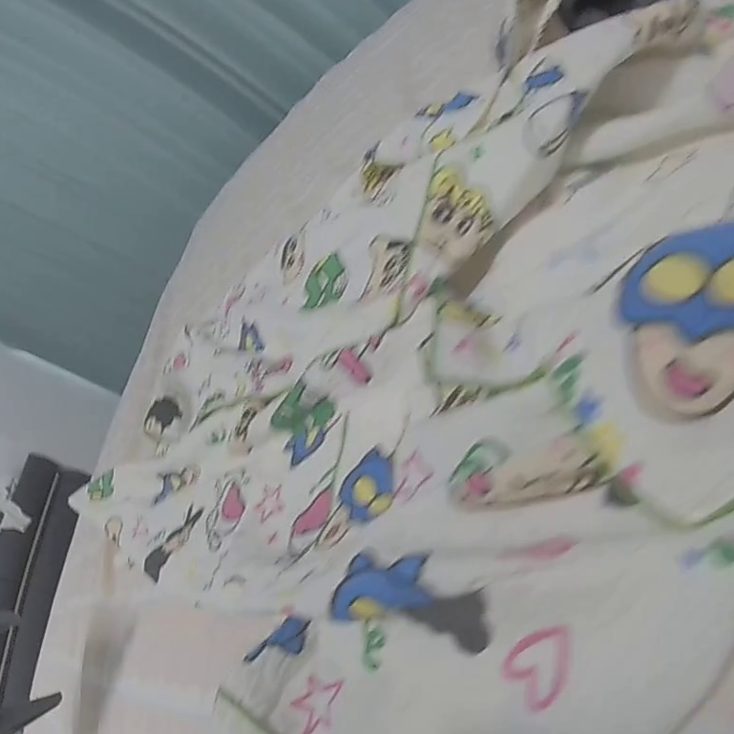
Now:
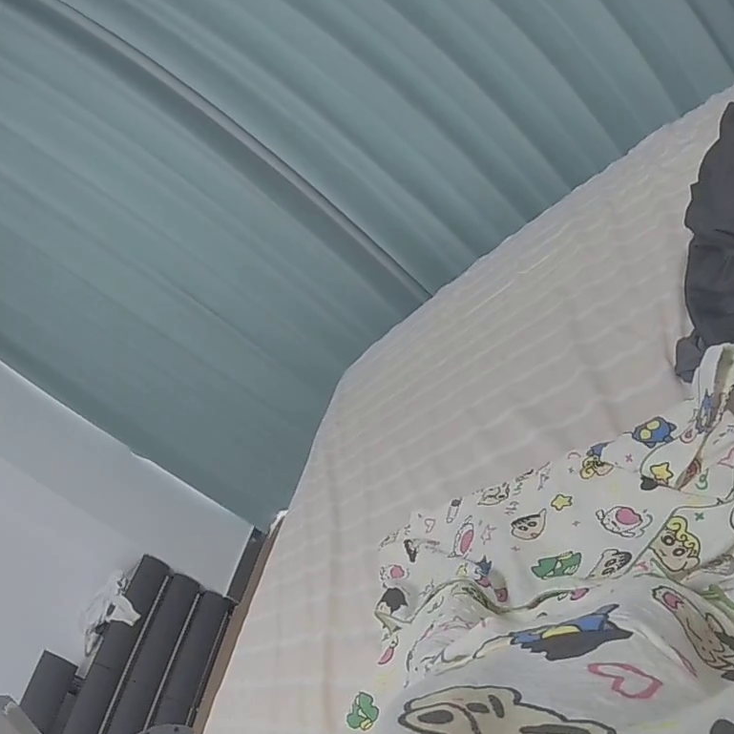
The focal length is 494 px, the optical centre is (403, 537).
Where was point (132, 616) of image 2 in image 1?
[23, 521]
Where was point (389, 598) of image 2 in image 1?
[160, 411]
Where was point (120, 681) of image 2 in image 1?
[20, 591]
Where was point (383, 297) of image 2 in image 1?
[245, 128]
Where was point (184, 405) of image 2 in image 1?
[49, 284]
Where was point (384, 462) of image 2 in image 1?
[206, 281]
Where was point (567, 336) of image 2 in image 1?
[395, 84]
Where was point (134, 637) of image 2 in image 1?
[28, 542]
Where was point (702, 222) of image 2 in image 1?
out of view
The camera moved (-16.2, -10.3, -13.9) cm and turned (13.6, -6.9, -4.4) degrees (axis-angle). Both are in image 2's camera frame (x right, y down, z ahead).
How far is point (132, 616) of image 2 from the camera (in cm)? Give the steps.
Same point in image 1: (23, 521)
Lens distortion: too large to triangulate
Estimated depth: about 214.6 cm
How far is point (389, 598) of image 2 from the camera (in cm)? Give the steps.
Same point in image 1: (160, 411)
Lens distortion: too large to triangulate
Estimated depth: about 65.2 cm
